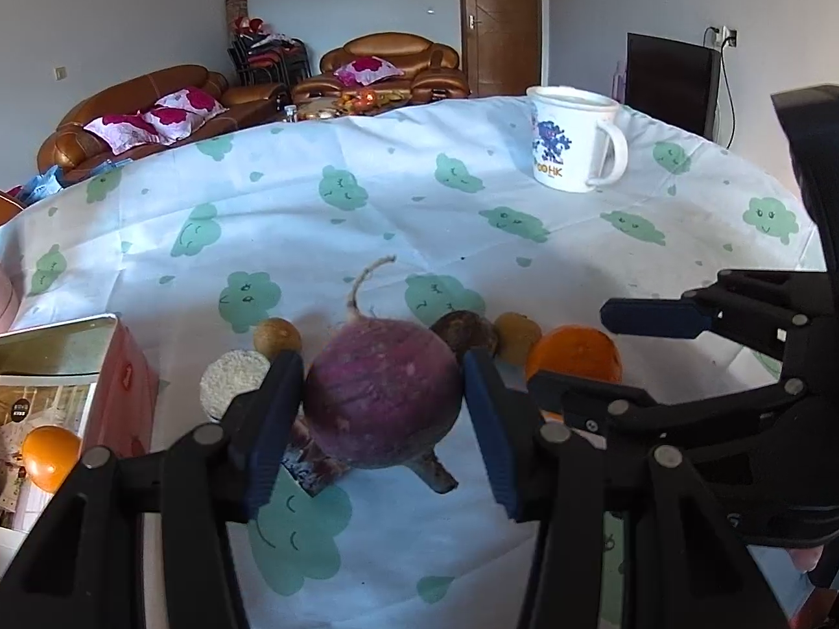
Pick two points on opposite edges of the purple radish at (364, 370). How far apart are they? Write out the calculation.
Real size ≈ 4.4 cm
Edge pixels: (310, 367), (461, 377)
Size in the image = sqrt((461 - 310)^2 + (377 - 367)^2) = 151 px
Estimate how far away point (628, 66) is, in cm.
155.5
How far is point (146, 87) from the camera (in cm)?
246.1
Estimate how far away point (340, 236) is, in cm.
31.6
